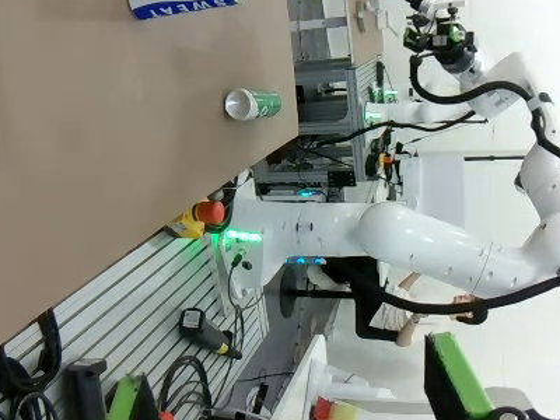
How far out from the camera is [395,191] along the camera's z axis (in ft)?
9.90

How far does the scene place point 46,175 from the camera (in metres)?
0.44

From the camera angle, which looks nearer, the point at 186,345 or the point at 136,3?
the point at 136,3

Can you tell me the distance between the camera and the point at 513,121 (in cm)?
394.0

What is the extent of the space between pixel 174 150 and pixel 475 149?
3.97m

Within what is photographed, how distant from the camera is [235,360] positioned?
43.38 inches

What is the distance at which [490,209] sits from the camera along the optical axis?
419.0 cm

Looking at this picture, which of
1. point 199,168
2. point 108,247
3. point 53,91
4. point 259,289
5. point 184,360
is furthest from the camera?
point 259,289

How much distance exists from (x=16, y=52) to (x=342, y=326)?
12.861ft

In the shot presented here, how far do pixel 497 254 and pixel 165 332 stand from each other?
616mm

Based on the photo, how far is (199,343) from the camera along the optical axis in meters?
0.93

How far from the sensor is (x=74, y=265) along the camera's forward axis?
477 millimetres

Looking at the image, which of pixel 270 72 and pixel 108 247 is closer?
pixel 108 247

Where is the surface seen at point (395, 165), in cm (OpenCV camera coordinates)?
(69.3, -26.3, 297.6)

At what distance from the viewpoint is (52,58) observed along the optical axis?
0.43m

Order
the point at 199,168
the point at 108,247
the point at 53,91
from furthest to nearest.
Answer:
1. the point at 199,168
2. the point at 108,247
3. the point at 53,91

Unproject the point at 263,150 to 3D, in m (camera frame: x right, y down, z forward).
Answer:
(-0.030, -0.111, 0.941)

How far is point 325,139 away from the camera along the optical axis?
280.3 cm

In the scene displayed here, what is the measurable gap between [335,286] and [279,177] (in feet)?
3.25

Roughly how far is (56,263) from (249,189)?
71.8 cm

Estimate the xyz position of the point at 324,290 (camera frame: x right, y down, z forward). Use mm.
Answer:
(305, 555, 3453)

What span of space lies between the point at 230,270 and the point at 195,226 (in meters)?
0.22

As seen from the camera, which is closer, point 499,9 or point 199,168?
point 199,168
